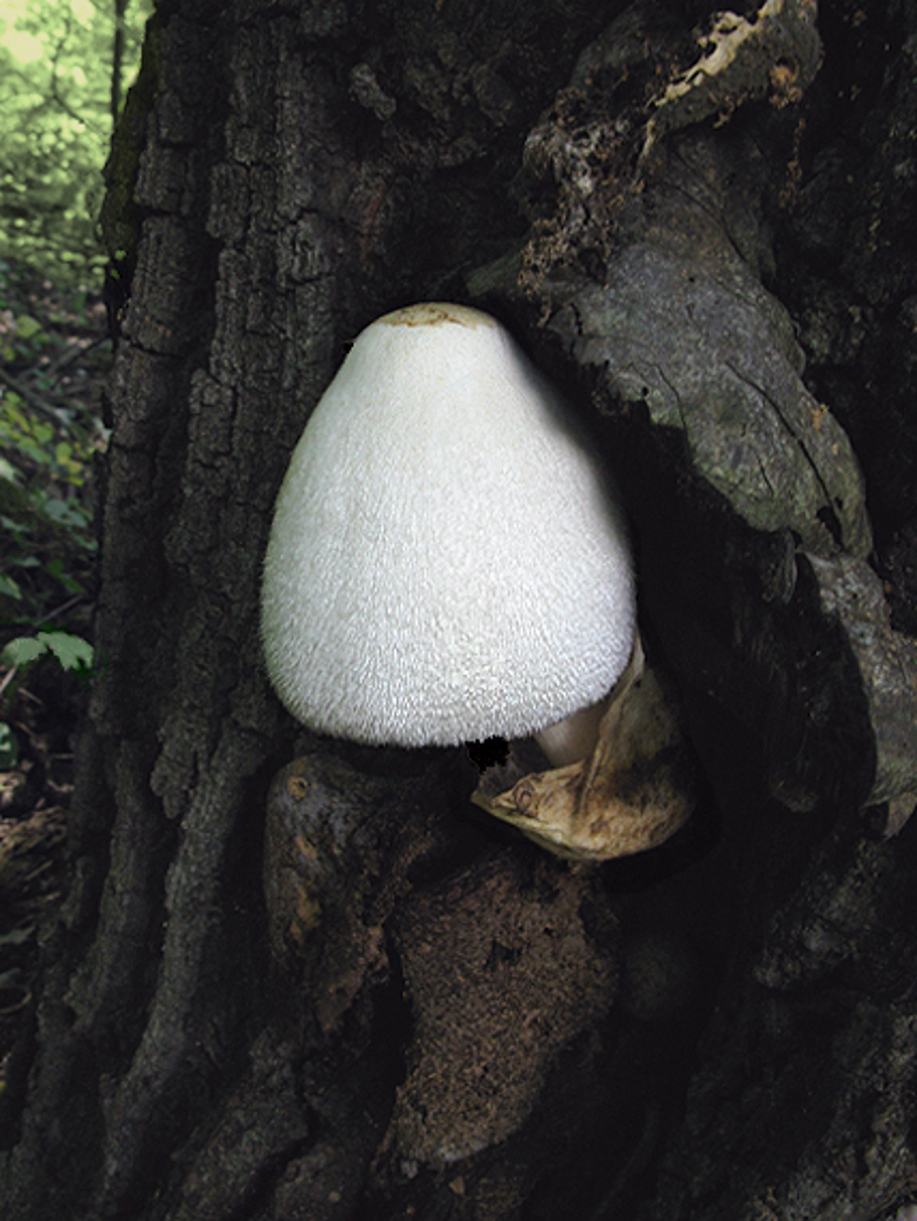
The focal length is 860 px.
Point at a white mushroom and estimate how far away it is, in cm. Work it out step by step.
Position in the image: (468, 579)
Opposite edges: (352, 348), (605, 853)
Span in pixels = √((605 - 352)² + (853 - 348)²) = 565 px
Real span ≈ 12.5 cm
Distance = focal length × real span / span in pixels = 860 × 12.5 / 565 = 19.0 cm
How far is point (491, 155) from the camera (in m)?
0.220
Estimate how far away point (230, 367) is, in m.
0.236
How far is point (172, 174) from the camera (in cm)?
23.9
